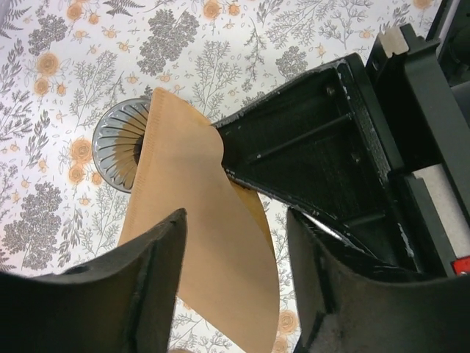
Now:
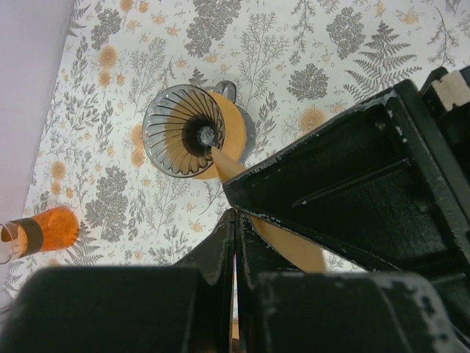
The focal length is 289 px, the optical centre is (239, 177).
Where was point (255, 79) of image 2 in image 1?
[208, 102]
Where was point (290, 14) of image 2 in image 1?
[243, 45]
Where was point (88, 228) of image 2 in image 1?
[6, 254]
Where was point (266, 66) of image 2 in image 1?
[220, 90]
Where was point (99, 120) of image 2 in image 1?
[31, 130]
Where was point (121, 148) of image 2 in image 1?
[57, 163]
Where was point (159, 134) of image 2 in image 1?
[109, 147]
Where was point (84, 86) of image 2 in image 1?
[14, 92]
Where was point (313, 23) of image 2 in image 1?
[264, 55]
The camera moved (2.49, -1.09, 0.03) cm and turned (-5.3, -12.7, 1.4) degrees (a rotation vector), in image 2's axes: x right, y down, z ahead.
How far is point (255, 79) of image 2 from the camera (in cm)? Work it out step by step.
In image 1: (208, 102)
Lens distortion: small
Corrected for the turn = (208, 102) rotated by (5.3, 12.7, -1.4) degrees = (270, 73)
Shift in x = 270 - 255 = 15 px
Pixels from centre = 270 - 239 = 31 px
Depth = (focal length × move right - pixels from centre × move ahead) / shift = (289 × 2.49 - 31 × 0.03) / 15 = (719.61 - 0.93) / 15 = 718.68 / 15 = 47.9 cm
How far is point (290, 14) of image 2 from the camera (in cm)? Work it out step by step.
In image 1: (243, 45)
Lens distortion: small
Corrected for the turn = (243, 45) rotated by (5.3, 12.7, -1.4) degrees = (306, 6)
Shift in x = 306 - 290 = 16 px
Pixels from centre = 306 - 239 = 67 px
Depth = (focal length × move right - pixels from centre × move ahead) / shift = (289 × 2.49 - 67 × 0.03) / 16 = (719.61 - 2.01) / 16 = 717.6 / 16 = 44.9 cm
